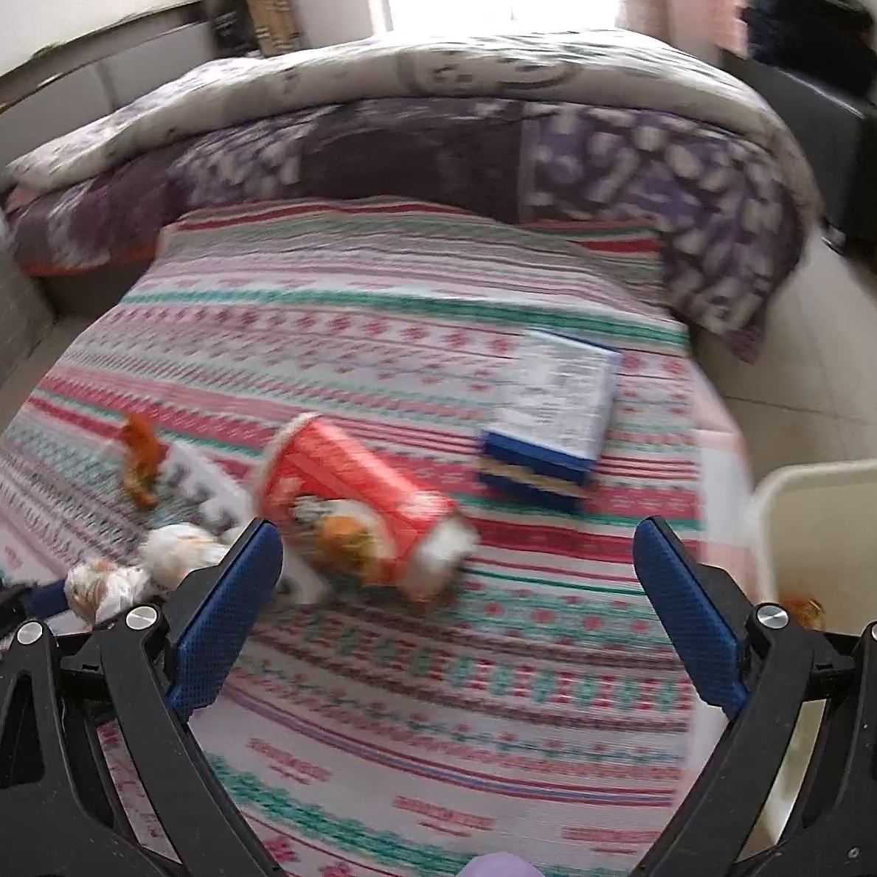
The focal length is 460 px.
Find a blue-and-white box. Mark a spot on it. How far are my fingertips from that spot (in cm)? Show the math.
Where the fingertips would meet: pixel (464, 526), depth ≈ 12.9 cm
Blue-and-white box: pixel (543, 435), depth ≈ 22.0 cm
Forward = object depth - fingertip depth = 22.0 - 12.9 = 9.1 cm
Right of the fingertips ≈ 3.9 cm
Down from the fingertips ≈ -1.9 cm
Total distance = √(forward² + right² + down²) = √(9.1² + 3.9² + (-1.9)²) = 10.1 cm
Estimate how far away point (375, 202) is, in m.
0.439
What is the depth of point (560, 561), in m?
0.198
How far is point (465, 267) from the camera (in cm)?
35.3
